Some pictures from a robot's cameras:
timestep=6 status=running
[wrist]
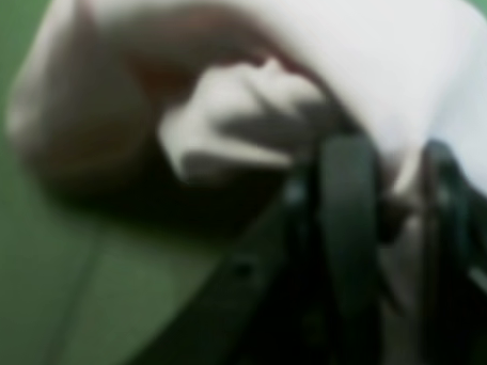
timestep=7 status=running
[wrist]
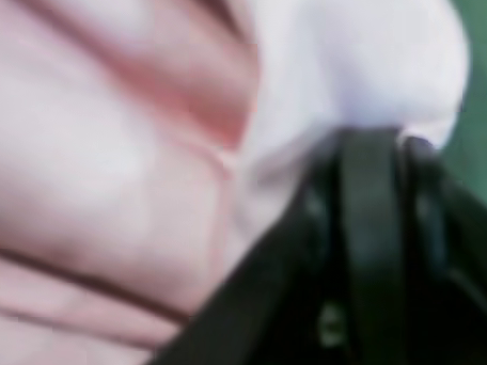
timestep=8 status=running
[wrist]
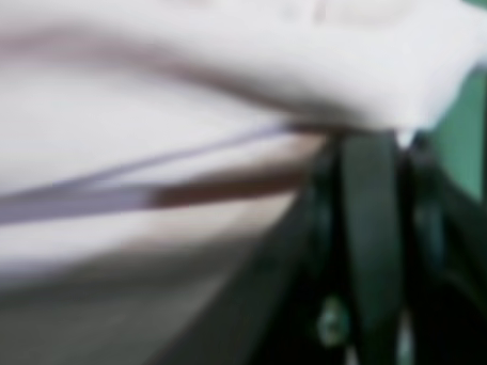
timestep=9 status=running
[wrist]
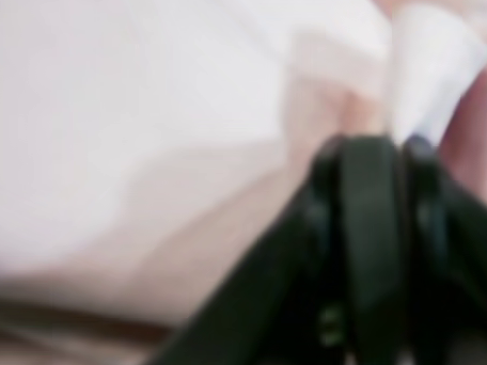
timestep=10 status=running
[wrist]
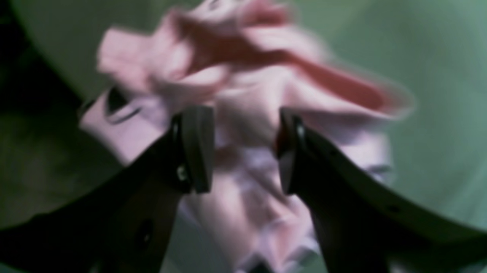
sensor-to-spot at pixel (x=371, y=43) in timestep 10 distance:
22.3 cm
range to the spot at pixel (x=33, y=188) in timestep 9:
15.1 cm
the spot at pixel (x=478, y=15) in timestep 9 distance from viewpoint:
11.2 cm
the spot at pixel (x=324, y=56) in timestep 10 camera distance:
21.7 cm
